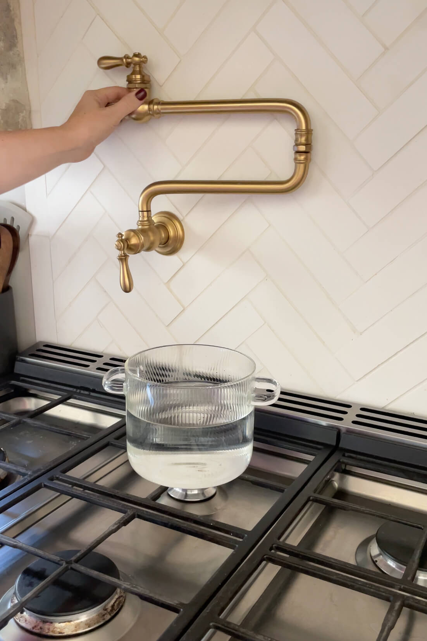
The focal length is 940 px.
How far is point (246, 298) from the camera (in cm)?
145.4
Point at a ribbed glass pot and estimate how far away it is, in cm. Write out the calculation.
Position in the image: (190, 413)
Edge pixels: (104, 387), (276, 400)
Size in the image = √((276 − 104)² + (400 − 387)²) = 172 px
Real size ≈ 22.3 cm
Depth = focal length × real size ÷ size in the image = 940 × 22.3 ÷ 172 = 121.9 cm
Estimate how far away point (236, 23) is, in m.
1.362
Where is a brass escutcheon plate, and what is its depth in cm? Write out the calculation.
Position in the image: (171, 231)
Edge pixels: (166, 211), (174, 253)
Size in the image = √((174 − 166)² + (253 − 211)²) = 43 px
Real size ≈ 6.7 cm
Depth = focal length × real size ÷ size in the image = 940 × 6.7 ÷ 43 = 146.5 cm
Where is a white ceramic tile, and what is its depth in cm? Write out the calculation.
Position in the image: (323, 132)
Edge pixels: (268, 68), (359, 186)
Size in the image = √((359 − 268)² + (186 − 68)²) = 149 px
Real size ≈ 21.2 cm
Depth = focal length × real size ÷ size in the image = 940 × 21.2 ÷ 149 = 133.7 cm
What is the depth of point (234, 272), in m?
1.455
